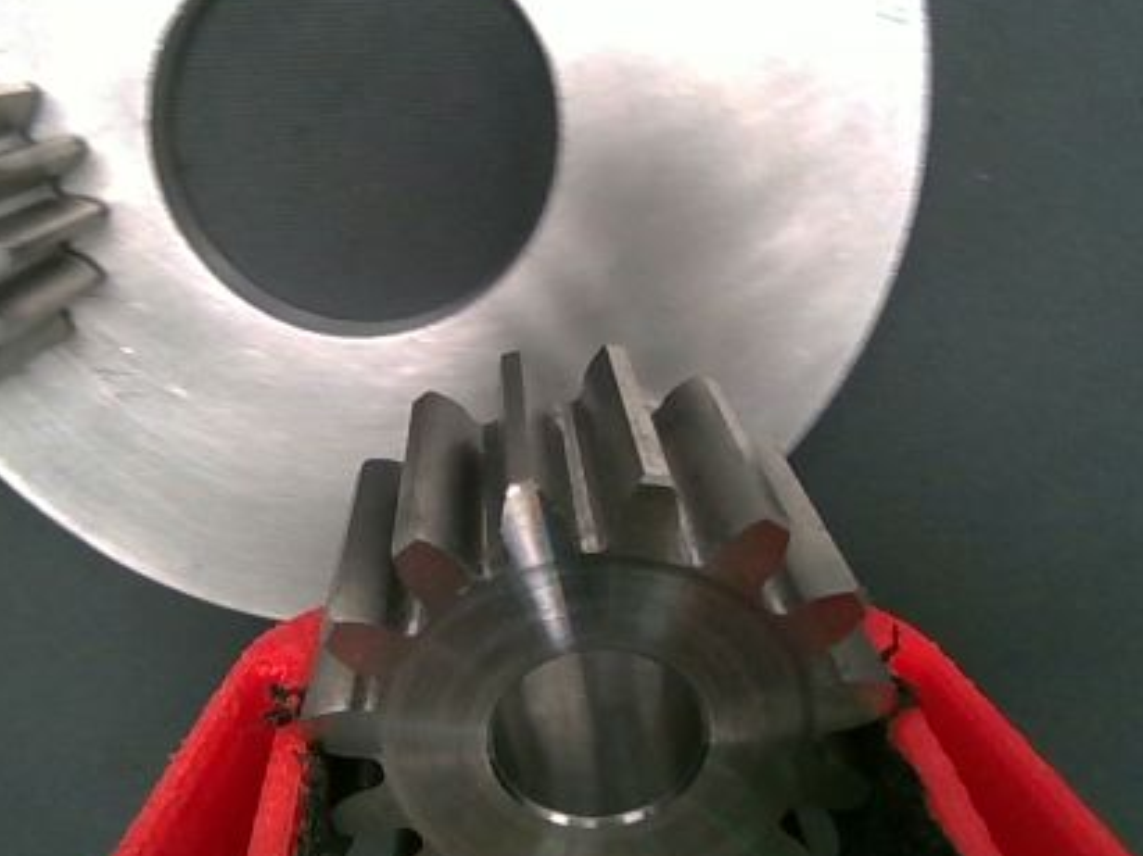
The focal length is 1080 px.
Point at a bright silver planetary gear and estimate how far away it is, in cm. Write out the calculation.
Pixel: (596, 648)
Opposite edges: (332, 586), (872, 721)
Size in pixels = √((872 − 332)² + (721 − 586)²) = 557 px
True size ≈ 4.0 cm
Distance = focal length × true size / size in pixels = 1080 × 4.0 / 557 = 7.8 cm
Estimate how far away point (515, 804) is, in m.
0.078
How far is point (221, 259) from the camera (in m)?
0.137
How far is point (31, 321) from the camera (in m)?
0.117
